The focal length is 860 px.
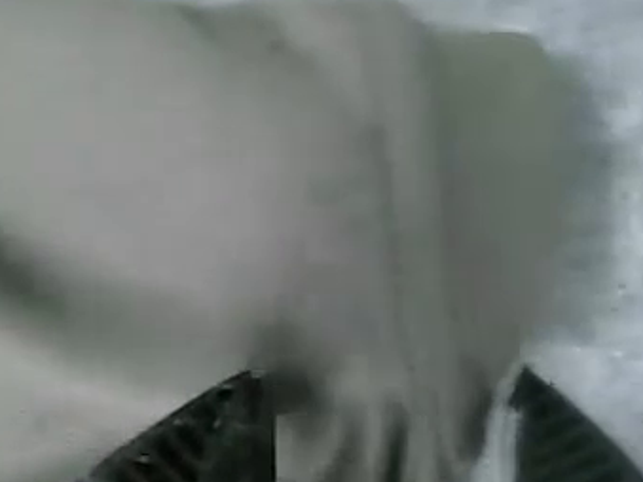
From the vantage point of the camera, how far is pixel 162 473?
106 mm

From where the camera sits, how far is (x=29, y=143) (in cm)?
12.7

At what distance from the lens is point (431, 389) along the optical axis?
0.439ft

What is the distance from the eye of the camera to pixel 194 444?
0.11 m

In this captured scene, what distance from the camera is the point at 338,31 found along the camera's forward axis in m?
0.12

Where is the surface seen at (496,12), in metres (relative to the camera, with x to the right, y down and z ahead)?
(0.025, -0.033, 0.125)

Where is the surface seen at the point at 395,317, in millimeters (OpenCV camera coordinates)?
(11, 12, 131)

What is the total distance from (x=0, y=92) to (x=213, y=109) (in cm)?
3.1

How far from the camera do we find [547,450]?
11.0 centimetres

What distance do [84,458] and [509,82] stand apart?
0.09 metres

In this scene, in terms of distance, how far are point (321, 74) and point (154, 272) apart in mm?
39

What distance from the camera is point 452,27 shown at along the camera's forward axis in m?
0.13

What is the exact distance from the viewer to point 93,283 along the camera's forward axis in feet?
0.43

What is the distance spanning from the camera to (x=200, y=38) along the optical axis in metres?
0.12

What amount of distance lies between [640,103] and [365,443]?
6.6cm

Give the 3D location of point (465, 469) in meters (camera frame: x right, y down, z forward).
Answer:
(0.023, 0.037, 0.138)

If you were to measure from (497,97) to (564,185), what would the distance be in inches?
0.68

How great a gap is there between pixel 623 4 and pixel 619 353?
0.05 metres
